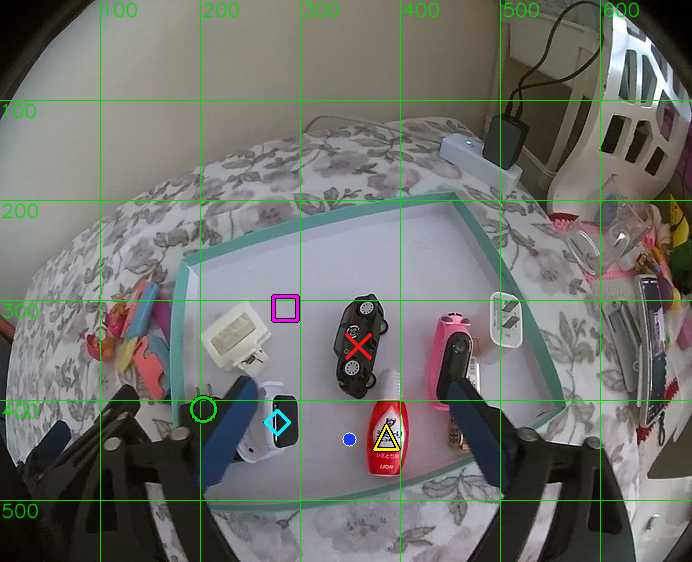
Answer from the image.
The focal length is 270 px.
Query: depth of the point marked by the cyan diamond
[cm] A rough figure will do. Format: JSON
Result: {"result_cm": 16}
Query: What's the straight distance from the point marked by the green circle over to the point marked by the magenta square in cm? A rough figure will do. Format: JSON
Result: {"result_cm": 11}
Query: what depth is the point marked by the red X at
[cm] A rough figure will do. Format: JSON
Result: {"result_cm": 18}
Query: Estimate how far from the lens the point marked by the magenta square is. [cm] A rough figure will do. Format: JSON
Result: {"result_cm": 23}
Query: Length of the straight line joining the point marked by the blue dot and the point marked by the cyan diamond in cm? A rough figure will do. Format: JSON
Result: {"result_cm": 6}
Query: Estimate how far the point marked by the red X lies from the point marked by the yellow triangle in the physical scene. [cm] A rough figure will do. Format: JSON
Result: {"result_cm": 6}
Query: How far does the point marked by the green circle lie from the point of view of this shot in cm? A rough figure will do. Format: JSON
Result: {"result_cm": 17}
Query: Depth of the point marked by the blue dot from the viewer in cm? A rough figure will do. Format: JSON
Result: {"result_cm": 18}
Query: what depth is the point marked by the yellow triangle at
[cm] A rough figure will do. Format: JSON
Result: {"result_cm": 16}
